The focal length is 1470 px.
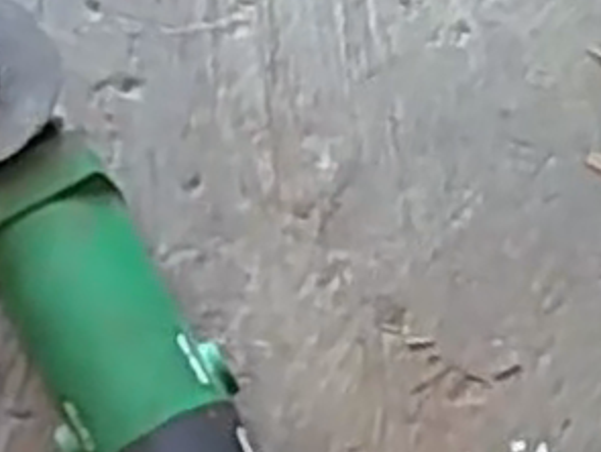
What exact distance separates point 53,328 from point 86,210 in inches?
2.09

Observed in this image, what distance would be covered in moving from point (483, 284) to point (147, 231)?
5.90 inches

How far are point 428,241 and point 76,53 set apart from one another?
190 millimetres

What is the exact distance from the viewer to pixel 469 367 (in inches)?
24.68

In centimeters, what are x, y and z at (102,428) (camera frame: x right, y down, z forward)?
(-7.4, 7.6, 57.3)

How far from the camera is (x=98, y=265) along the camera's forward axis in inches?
23.59

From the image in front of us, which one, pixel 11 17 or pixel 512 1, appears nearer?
pixel 11 17

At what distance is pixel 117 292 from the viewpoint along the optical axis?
23.37 inches

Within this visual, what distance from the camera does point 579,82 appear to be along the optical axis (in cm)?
66.9

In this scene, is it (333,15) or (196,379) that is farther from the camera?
(333,15)

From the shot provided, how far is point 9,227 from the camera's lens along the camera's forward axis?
605 mm

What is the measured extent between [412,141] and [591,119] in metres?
0.083

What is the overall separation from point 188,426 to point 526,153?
0.198 meters

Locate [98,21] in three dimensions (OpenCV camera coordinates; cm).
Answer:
(-9.4, -9.7, 70.2)

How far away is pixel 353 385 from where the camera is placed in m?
0.630

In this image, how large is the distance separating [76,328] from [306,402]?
0.106 metres

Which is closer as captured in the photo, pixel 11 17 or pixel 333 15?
pixel 11 17

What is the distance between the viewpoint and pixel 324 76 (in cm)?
68.2

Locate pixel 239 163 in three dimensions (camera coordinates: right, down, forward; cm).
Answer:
(-2.7, -2.8, 67.0)

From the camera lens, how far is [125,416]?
1.878 feet

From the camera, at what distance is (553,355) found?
0.625 metres
